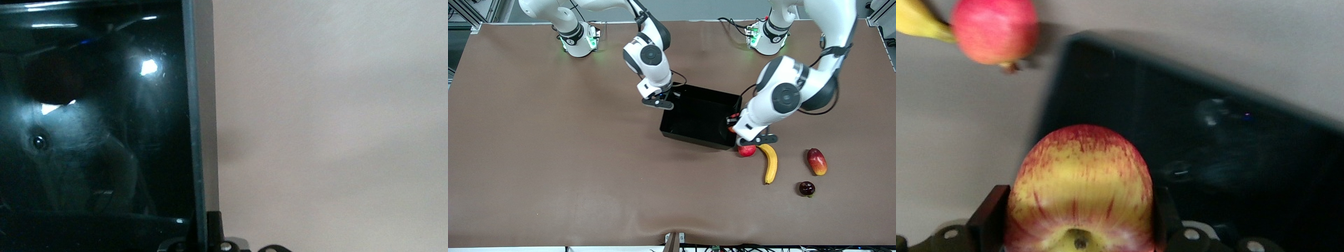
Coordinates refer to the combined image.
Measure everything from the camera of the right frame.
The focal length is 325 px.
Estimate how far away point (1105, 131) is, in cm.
15.7
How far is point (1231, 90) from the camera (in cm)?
37.5
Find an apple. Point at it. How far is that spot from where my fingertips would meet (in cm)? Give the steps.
Where the fingertips would meet: pixel (1080, 210), depth ≈ 16.4 cm
Apple: pixel (1082, 185), depth ≈ 12.8 cm
Ahead = object depth - fingertip depth = 12.8 - 16.4 = -3.6 cm
Right of the fingertips ≈ 0.3 cm
Down from the fingertips ≈ -2.3 cm
Straight-line distance = √(ahead² + right² + down²) = √((-3.6)² + 0.3² + (-2.3)²) = 4.3 cm
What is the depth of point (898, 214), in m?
0.431
